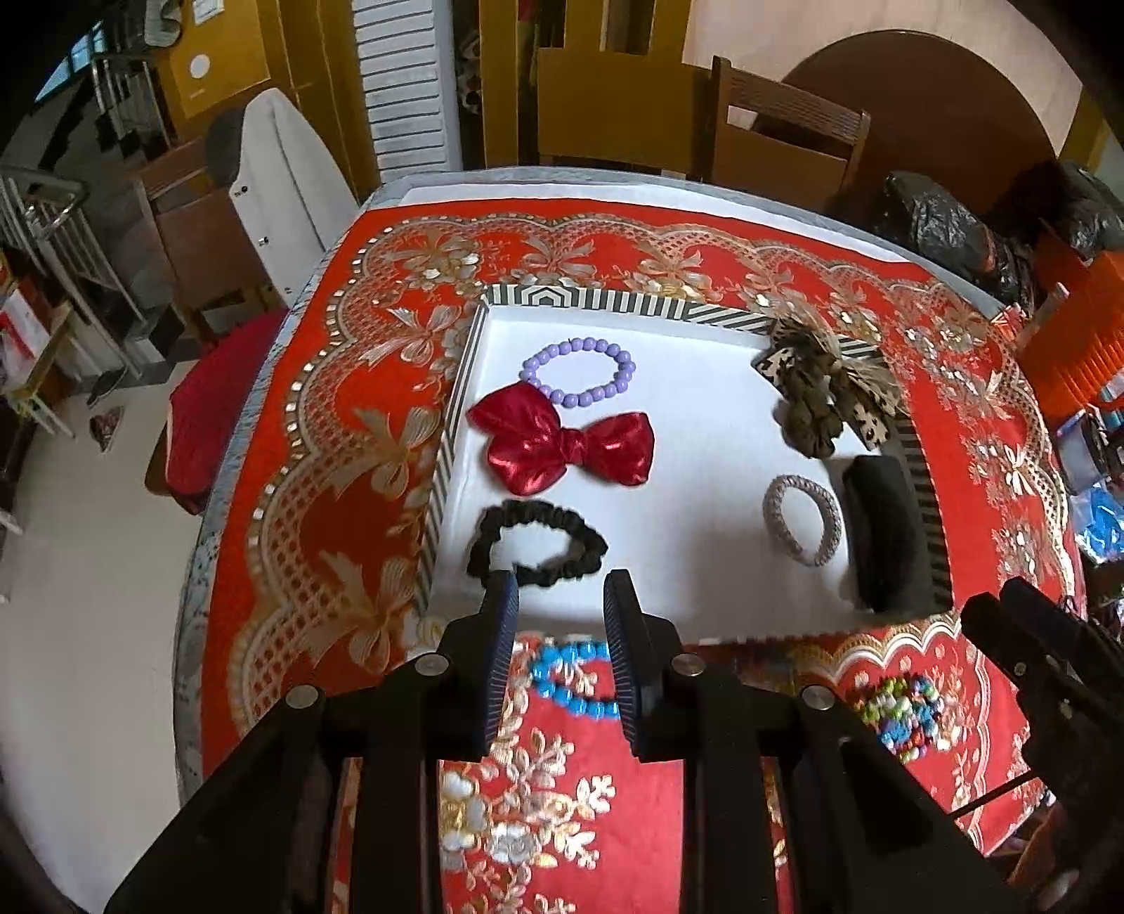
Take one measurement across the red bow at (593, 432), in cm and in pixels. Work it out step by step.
Physical span: about 9.8 cm
Endpoints: (490, 441), (651, 427)
Span in the image = sqrt((651 - 490)^2 + (441 - 427)^2) = 162 px
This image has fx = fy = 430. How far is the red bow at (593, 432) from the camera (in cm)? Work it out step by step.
Depth = focal length * physical span / span in the image = 430 * 9.8 / 162 = 26.0 cm
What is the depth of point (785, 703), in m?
0.068
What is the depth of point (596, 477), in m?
0.258
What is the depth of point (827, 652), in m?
0.214
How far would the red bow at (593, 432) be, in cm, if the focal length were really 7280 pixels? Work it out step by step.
Depth = focal length * physical span / span in the image = 7280 * 9.8 / 162 = 440.4 cm
